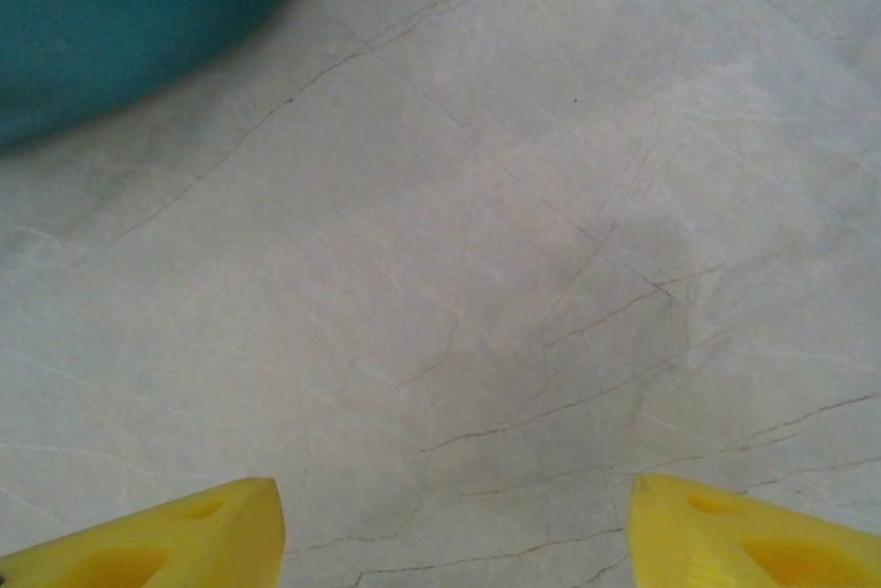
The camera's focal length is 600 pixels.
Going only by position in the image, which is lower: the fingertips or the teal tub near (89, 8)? the fingertips
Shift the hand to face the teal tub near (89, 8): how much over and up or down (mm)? left: 61 millimeters and up: 70 millimeters
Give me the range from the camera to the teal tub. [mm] 100 millimeters
